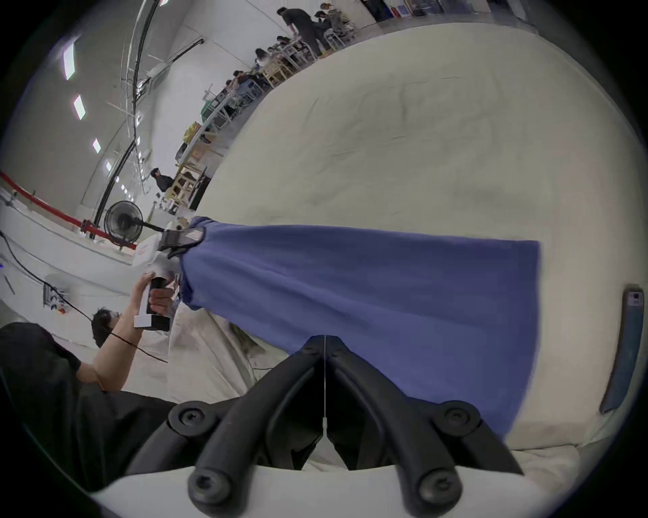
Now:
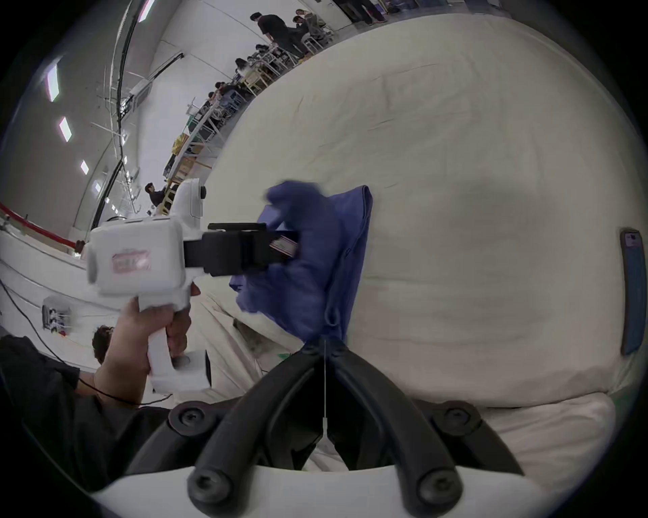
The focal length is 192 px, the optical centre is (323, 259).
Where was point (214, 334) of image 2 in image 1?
[211, 336]
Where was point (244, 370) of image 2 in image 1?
[237, 371]
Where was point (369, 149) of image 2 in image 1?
[380, 166]
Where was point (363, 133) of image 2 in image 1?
[376, 146]
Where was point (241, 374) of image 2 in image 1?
[234, 375]
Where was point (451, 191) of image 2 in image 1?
[460, 225]
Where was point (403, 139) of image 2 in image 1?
[417, 159]
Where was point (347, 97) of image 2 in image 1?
[363, 103]
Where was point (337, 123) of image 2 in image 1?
[350, 132]
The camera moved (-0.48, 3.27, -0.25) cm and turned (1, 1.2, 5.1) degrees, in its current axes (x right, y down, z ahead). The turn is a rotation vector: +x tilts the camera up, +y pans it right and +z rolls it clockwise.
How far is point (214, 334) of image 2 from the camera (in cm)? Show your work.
Match in image 1: (211, 336)
Lens distortion: too large to triangulate
Depth by eye ≈ 38.2 cm
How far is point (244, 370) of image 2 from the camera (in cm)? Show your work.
Match in image 1: (237, 371)
Lens distortion: too large to triangulate
Depth by eye ≈ 33.5 cm
